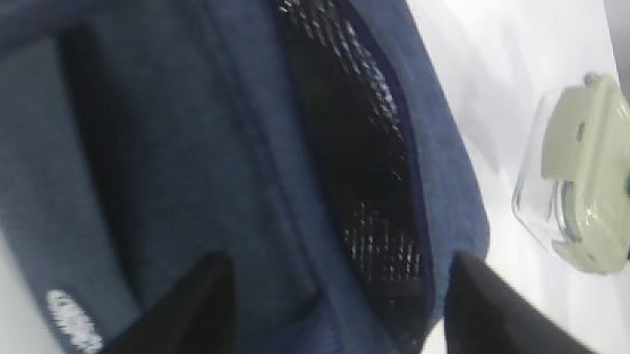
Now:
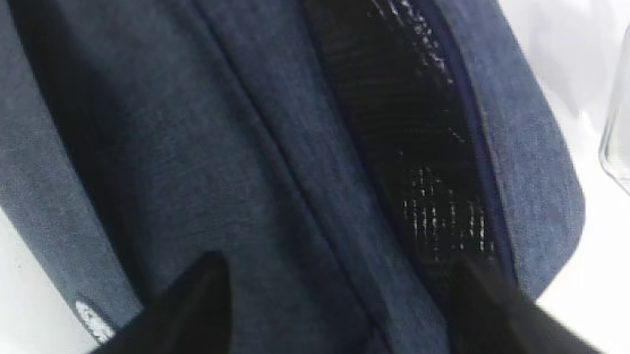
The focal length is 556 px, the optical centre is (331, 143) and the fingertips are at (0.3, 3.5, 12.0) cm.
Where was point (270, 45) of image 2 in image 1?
[265, 80]
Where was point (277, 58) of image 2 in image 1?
[268, 90]
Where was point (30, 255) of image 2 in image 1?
[6, 251]
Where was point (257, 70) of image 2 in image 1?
[257, 96]
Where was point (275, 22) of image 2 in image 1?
[270, 64]
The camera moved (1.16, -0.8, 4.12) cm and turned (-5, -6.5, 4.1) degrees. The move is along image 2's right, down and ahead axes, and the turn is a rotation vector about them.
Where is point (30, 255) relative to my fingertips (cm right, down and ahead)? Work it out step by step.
Same point in image 1: (6, 251)
Lens distortion: small
With the camera's turn undone = (6, 251) rotated by (5, 6.5, -4.1) degrees = (96, 216)
Disparity in x = 96 - 30 = 66 px
Pixels from centre = 96 - 331 = -235 px
Depth = (focal length * move right - pixels from centre * move ahead) / disparity = (556 * 1.16 - (-235) * 4.12) / 66 = (644.96 - (-968.2)) / 66 = 1613.16 / 66 = 24.4 cm
Right of the camera = (x - centre x) * depth / focal length = (30 - 331) * 24.4 / 556 = -13.2 cm
Down from the camera = (y - centre y) * depth / focal length = (255 - 143) * 24.4 / 556 = 4.9 cm
From the fingertips = (right, down, depth) - fingertips = (-13.2, 4.9, 24.4) - (0.3, 3.5, 12.0) = (-13.5, 1.4, 12.4) cm
Between the fingers? no
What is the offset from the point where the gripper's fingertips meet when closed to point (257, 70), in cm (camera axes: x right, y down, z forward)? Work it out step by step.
Same point in image 1: (257, 96)
Lens distortion: small
With the camera's turn undone = (257, 96) rotated by (5, 6.5, -4.1) degrees = (315, 50)
Disparity in x = 315 - 257 = 58 px
Pixels from centre = 315 - 331 = -16 px
Depth = (focal length * move right - pixels from centre * move ahead) / disparity = (556 * 1.16 - (-16) * 4.12) / 58 = (644.96 - (-65.92)) / 58 = 710.88 / 58 = 12.3 cm
Right of the camera = (x - centre x) * depth / focal length = (257 - 331) * 12.3 / 556 = -1.6 cm
Down from the camera = (y - centre y) * depth / focal length = (70 - 143) * 12.3 / 556 = -1.6 cm
From the fingertips = (right, down, depth) - fingertips = (-1.6, -1.6, 12.3) - (0.3, 3.5, 12.0) = (-1.9, -5.1, 0.3) cm
Between the fingers? no
